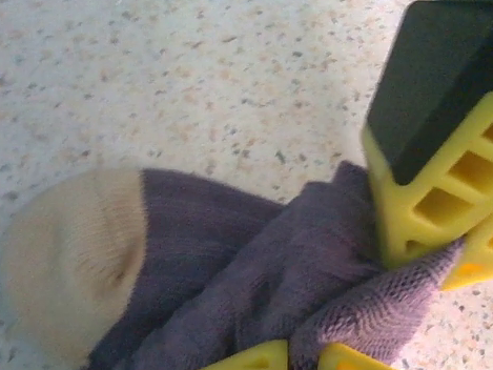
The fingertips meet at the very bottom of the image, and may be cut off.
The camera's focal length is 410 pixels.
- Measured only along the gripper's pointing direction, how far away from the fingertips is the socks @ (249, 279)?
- 2.6 centimetres.
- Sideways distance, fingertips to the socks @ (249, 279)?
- Left by 1.3 centimetres.
